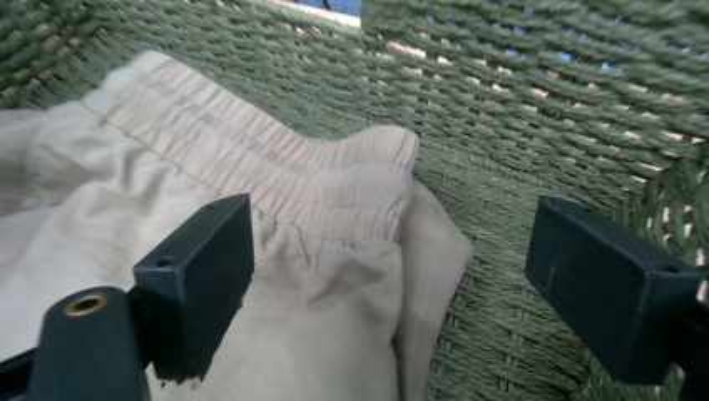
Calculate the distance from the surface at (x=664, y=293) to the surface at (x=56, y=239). 206 mm.
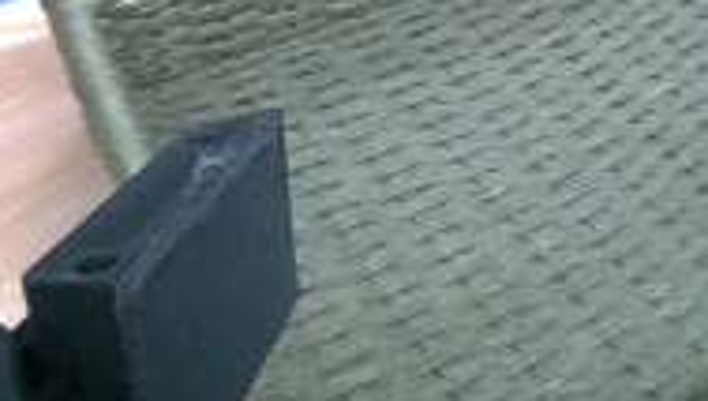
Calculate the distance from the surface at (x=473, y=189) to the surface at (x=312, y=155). 62 mm.
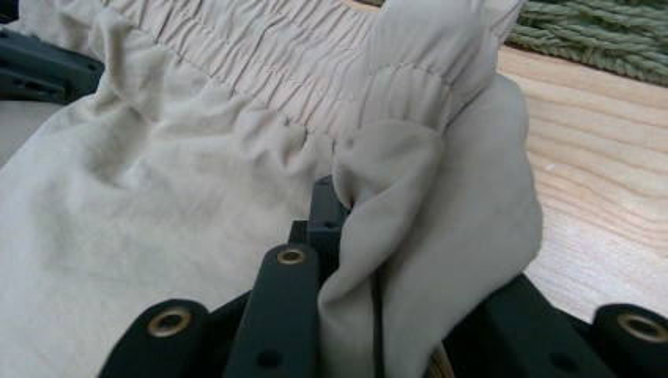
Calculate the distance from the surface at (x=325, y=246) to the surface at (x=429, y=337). 29 mm.
